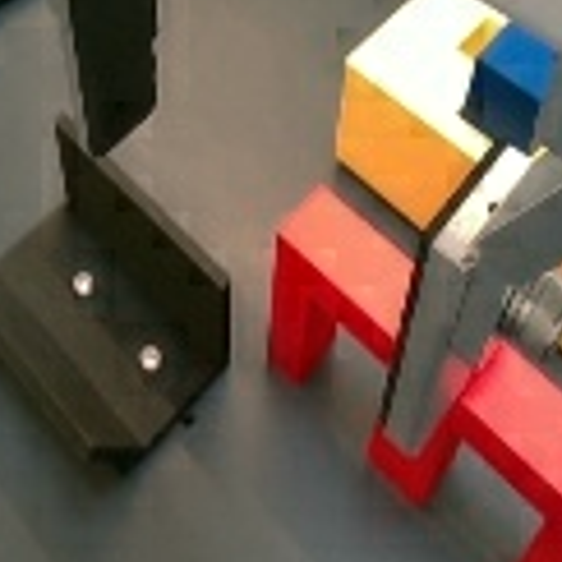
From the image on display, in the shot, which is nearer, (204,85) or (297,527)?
(297,527)

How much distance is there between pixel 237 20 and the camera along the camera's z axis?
0.496 metres

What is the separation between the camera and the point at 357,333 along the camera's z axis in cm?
30.0

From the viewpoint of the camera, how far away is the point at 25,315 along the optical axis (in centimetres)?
34.5

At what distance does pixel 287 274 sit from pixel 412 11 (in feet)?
0.528

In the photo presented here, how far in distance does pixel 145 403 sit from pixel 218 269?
0.198ft

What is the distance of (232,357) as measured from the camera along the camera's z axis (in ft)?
1.178

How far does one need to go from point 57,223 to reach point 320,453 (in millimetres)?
171

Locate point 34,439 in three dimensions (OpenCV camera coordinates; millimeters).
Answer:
(-116, 56, 326)

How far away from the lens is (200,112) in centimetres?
44.8

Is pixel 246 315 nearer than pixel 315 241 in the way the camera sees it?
No

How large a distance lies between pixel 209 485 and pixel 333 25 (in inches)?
10.70

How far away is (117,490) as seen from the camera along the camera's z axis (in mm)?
317

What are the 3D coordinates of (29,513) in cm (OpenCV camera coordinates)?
(-11.3, 7.8, 30.8)

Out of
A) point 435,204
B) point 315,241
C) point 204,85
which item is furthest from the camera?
point 204,85

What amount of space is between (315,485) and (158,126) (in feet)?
0.659

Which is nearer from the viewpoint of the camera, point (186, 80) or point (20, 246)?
point (20, 246)

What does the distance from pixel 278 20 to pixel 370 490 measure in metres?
0.267

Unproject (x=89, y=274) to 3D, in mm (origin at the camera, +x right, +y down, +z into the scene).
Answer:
(-100, -3, 371)

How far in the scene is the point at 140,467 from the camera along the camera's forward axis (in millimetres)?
324

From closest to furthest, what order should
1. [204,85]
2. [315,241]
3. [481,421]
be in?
[481,421], [315,241], [204,85]

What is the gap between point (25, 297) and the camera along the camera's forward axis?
0.360 metres

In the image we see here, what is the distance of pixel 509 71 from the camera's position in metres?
0.352
